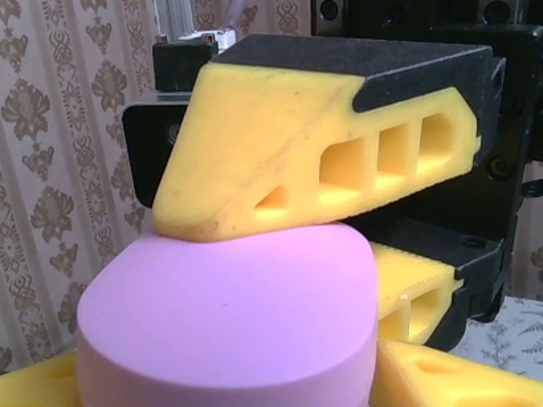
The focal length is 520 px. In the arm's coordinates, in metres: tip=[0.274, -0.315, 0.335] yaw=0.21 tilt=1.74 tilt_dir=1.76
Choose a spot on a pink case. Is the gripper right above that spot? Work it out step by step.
Pink case: pixel (221, 321)
Where the gripper would land: (248, 364)
Error right in the picture ≈ -0.001 m
Error up in the picture ≈ -0.024 m (measured in the arm's xy plane; from this camera angle, the point appears above the landing spot)
Picture right, in the arm's axes = (cos(yaw), sin(yaw)) = (cos(0.21), sin(0.21)) = (0.978, 0.208)
Picture up, in the arm's axes = (-sin(yaw), cos(yaw)) = (-0.208, 0.978)
Move = error right × picture right + error up × picture up = -0.001 × (0.978, 0.208) + (-0.024) × (-0.208, 0.978) = (0.004, -0.024) m
Goal = tip + move = (0.274, -0.315) + (0.004, -0.024) = (0.278, -0.339) m
Distance to move = √(0.004² + (-0.024)²) = 0.024 m
Lined up (within 0.02 m)? 0.024 ≥ 0.02, so no
